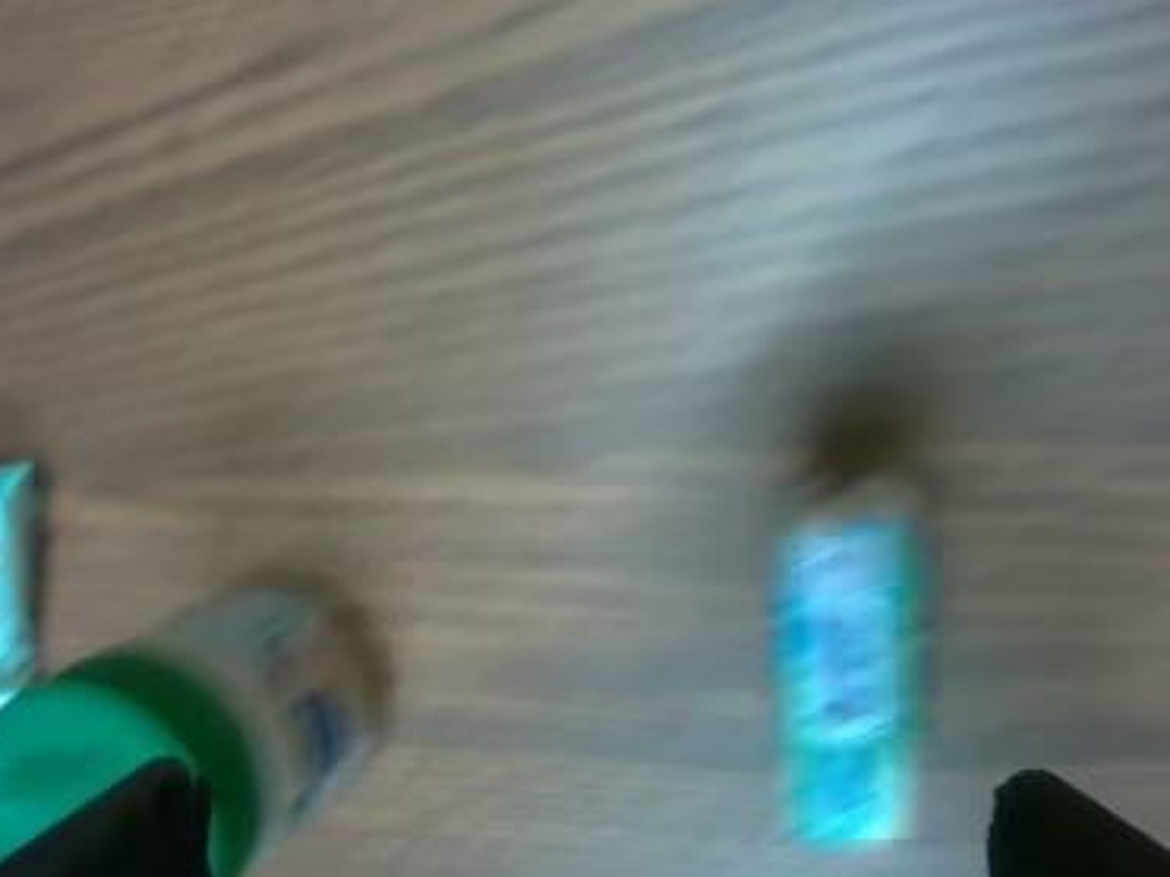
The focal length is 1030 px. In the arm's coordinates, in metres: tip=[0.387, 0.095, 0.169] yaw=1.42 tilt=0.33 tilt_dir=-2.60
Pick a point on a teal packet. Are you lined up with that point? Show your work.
Teal packet: at (846, 610)
Spot straight below the gripper: (779, 464)
Error right in the image ≈ 0.019 m
Error up in the image ≈ -0.018 m
Image right, in the arm's axes = (cos(yaw), sin(yaw)) = (cos(1.42), sin(1.42)) = (0.150, 0.989)
Image up, in the arm's axes = (-sin(yaw), cos(yaw)) = (-0.989, 0.150)
Move = error right * image right + error up * image up = 0.019 * (0.150, 0.989) + (-0.018) * (-0.989, 0.150) = (0.021, 0.016) m
Goal = tip + move = (0.387, 0.095) + (0.021, 0.016) = (0.408, 0.111) m
Length of the move = sqrt(0.021^2 + 0.016^2) = 0.026 m
Lined up (within 0.02 m)? 0.026 >= 0.02, so no
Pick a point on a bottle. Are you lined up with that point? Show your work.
Bottle: at (238, 695)
Spot straight below the gripper: (779, 464)
Error right in the image ≈ -0.122 m
Error up in the image ≈ -0.052 m
Image right, in the arm's axes = (cos(yaw), sin(yaw)) = (cos(1.42), sin(1.42)) = (0.150, 0.989)
Image up, in the arm's axes = (-sin(yaw), cos(yaw)) = (-0.989, 0.150)
Move = error right * image right + error up * image up = -0.122 * (0.150, 0.989) + (-0.052) * (-0.989, 0.150) = (0.033, -0.128) m
Goal = tip + move = (0.387, 0.095) + (0.033, -0.128) = (0.420, -0.033) m
Length of the move = sqrt(0.033^2 + (-0.128)^2) = 0.132 m
Lined up (within 0.02 m)? 0.132 >= 0.02, so no
